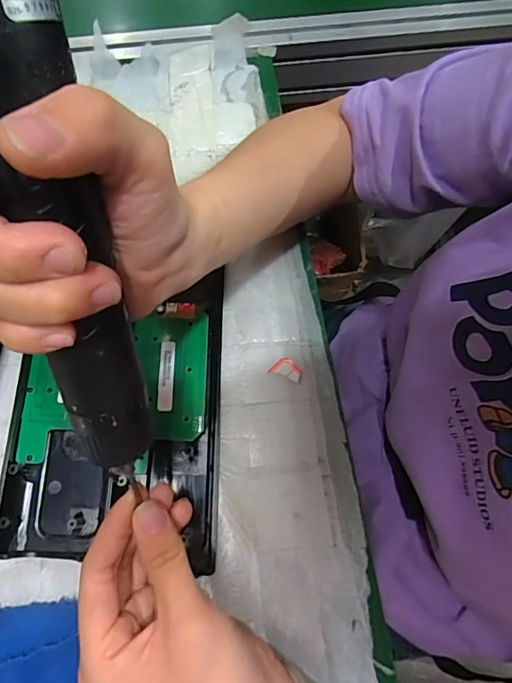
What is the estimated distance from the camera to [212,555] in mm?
295

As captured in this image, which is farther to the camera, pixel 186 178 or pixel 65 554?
pixel 186 178

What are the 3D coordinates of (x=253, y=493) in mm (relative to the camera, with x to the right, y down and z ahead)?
(-6, 96, 311)

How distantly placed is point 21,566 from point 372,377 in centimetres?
30.6

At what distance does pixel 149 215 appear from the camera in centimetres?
15.1

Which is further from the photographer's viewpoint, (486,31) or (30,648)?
(486,31)

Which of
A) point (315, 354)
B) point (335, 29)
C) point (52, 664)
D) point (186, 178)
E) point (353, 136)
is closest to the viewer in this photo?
point (52, 664)

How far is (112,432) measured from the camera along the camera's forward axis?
179mm

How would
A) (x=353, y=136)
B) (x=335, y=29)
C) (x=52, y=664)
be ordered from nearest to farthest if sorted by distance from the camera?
(x=52, y=664)
(x=353, y=136)
(x=335, y=29)

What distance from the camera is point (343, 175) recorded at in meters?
0.322

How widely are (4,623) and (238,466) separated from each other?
16.6 cm

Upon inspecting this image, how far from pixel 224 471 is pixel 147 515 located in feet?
0.302

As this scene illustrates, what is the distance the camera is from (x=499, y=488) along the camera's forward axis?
0.892 ft

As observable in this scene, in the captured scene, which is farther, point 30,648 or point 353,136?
point 353,136

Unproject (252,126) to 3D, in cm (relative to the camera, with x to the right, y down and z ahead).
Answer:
(-0.8, -20.3, 41.1)

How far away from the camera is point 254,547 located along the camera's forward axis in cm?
30.1

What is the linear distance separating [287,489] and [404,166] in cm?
22.4

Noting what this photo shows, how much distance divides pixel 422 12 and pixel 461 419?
42.8cm

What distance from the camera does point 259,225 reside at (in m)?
0.252

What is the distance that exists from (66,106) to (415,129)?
23.5 centimetres

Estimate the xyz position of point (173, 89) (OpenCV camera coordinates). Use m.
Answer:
(-0.084, -0.246, 0.411)

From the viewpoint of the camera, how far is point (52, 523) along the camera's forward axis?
0.943ft

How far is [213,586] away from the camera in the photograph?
0.944 feet
